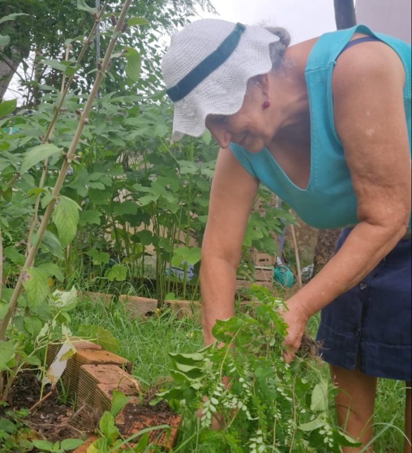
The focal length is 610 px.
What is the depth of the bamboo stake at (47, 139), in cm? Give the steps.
Edge pixels: (69, 43), (25, 254)
Real span: about 38.8 cm
Apparent span = sqrt((69 - 25)^2 + (254 - 43)^2) = 216 px
Depth = focal length * real span / apparent span = 610 * 38.8 / 216 = 109.6 cm
